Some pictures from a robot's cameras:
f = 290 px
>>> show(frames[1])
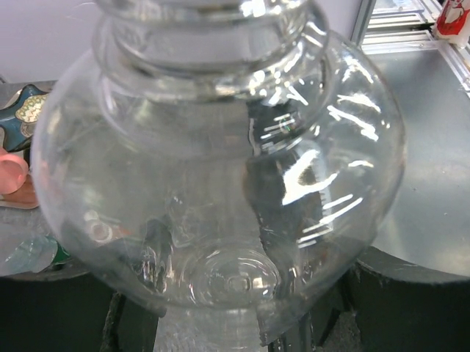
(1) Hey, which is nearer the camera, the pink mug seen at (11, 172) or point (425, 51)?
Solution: the pink mug seen at (11, 172)
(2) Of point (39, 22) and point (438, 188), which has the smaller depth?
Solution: point (438, 188)
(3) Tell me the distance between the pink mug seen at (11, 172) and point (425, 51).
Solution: 1.014 m
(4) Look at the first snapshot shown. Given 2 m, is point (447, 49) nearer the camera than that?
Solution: yes
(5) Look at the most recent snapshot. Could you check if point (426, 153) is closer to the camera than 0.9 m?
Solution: yes
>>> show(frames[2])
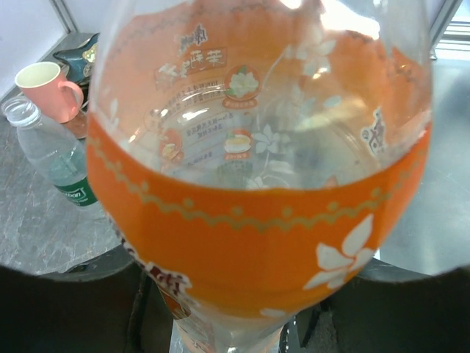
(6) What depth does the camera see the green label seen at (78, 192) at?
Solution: 0.405 m
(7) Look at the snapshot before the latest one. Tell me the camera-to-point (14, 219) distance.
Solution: 0.561 m
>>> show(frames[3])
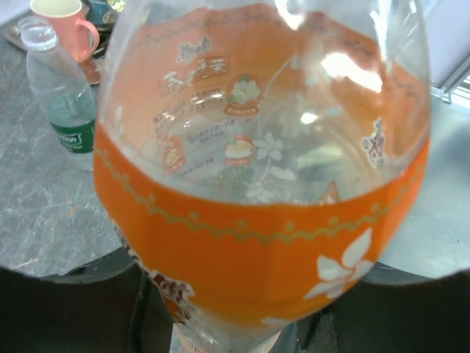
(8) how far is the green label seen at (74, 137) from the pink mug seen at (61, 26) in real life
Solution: 0.271 m
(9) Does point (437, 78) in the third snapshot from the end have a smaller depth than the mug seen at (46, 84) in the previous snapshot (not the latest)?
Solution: no
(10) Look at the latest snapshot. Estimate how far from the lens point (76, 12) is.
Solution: 0.511 m
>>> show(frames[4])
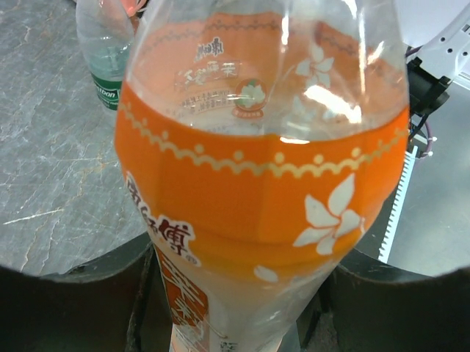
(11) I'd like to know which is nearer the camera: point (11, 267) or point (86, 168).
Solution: point (11, 267)
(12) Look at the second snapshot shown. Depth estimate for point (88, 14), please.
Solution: 0.839 m
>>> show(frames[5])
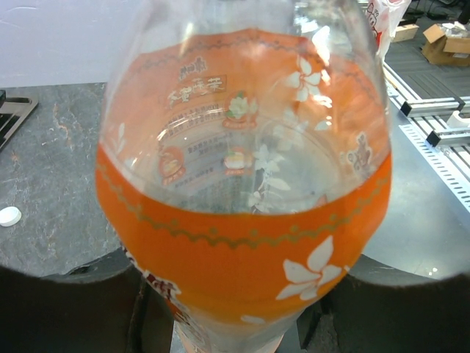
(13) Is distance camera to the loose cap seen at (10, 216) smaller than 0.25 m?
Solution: no
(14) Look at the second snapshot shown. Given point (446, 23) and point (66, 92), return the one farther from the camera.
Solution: point (446, 23)
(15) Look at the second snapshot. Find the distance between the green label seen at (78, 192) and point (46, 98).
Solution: 0.269 m
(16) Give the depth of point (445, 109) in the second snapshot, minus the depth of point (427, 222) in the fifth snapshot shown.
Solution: 0.106 m
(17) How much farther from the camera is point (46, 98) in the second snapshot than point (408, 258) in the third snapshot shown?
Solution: 0.085 m
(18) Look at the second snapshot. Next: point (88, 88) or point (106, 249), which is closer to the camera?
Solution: point (106, 249)
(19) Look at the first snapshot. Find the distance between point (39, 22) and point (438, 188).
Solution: 0.962 m
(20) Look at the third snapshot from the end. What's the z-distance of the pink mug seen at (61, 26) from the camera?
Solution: 0.509 m
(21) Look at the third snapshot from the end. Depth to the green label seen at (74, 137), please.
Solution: 0.381 m
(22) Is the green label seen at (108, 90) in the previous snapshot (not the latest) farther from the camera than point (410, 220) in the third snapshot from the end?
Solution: no
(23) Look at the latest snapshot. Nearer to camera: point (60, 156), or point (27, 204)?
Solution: point (27, 204)
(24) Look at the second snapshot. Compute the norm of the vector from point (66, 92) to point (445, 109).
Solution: 0.786 m
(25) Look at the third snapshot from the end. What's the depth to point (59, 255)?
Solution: 0.383 m
